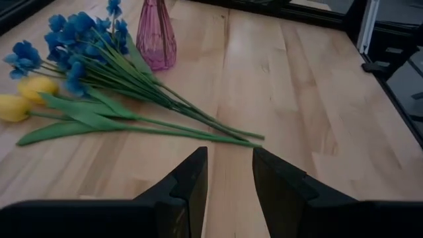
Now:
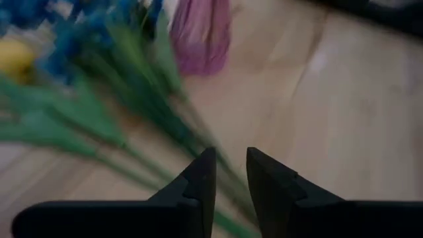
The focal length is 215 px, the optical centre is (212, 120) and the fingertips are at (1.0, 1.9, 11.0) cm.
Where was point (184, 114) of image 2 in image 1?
[168, 94]
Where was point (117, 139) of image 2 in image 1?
[134, 117]
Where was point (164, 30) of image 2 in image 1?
[133, 47]
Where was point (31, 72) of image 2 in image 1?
[58, 93]
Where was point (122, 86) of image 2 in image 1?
[125, 86]
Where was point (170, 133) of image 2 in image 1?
[165, 106]
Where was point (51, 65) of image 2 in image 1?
[73, 85]
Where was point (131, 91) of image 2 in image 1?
[131, 87]
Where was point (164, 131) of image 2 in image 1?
[160, 105]
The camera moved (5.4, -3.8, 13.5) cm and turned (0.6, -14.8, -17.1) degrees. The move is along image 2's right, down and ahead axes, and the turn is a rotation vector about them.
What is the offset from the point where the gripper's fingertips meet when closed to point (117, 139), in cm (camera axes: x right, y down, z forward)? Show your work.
In image 1: (134, 117)
Lens distortion: small
Corrected for the turn = (134, 117) rotated by (-0.6, 14.8, 17.1) degrees = (196, 106)
Disparity in x = 196 − 117 = 79 px
Pixels from centre = 196 − 212 = -16 px
Depth = (focal length × move right − pixels from centre × move ahead) ÷ disparity = (215 × 5.4 − (-16) × 13.5) ÷ 79 = (1161 − (-216)) ÷ 79 = 1377 ÷ 79 = 17.4 cm
Right of the camera = (x − centre x) × depth ÷ focal length = (117 − 212) × 17.4 ÷ 215 = -7.7 cm
Down from the camera = (y − centre y) × depth ÷ focal length = (139 − 120) × 17.4 ÷ 215 = 1.5 cm
Offset = (right, down, depth) − fingertips = (-7.7, 1.5, 17.4) − (1.0, 1.9, 11.0) = (-8.7, -0.4, 6.4) cm
Would the fingertips close on that exact spot? no
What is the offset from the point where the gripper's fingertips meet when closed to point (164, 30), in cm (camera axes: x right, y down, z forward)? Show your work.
In image 1: (133, 47)
Lens distortion: small
Corrected for the turn = (133, 47) rotated by (-0.6, 14.8, 17.1) degrees = (214, 42)
Disparity in x = 214 − 164 = 50 px
Pixels from centre = 214 − 212 = 2 px
Depth = (focal length × move right − pixels from centre × move ahead) ÷ disparity = (215 × 5.4 − 2 × 13.5) ÷ 50 = (1161 − 27) ÷ 50 = 1134 ÷ 50 = 22.7 cm
Right of the camera ≈ -5.2 cm
Down from the camera ≈ -9.6 cm
Offset = (right, down, depth) − fingertips = (-5.2, -9.6, 22.7) − (1.0, 1.9, 11.0) = (-6.2, -11.5, 11.7) cm
Would the fingertips close on that exact spot? no
